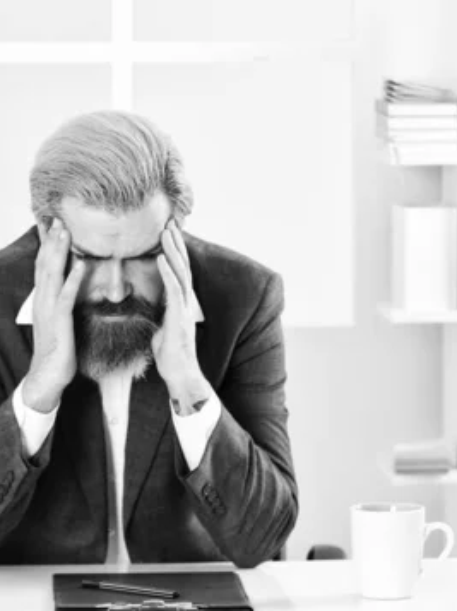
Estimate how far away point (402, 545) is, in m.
2.230
